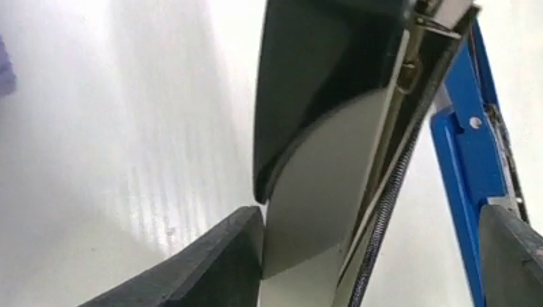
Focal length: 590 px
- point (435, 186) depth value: 29 centimetres
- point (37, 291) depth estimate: 16 centimetres
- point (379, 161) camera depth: 11 centimetres
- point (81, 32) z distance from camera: 17 centimetres
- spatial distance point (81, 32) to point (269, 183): 8 centimetres
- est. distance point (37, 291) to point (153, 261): 3 centimetres
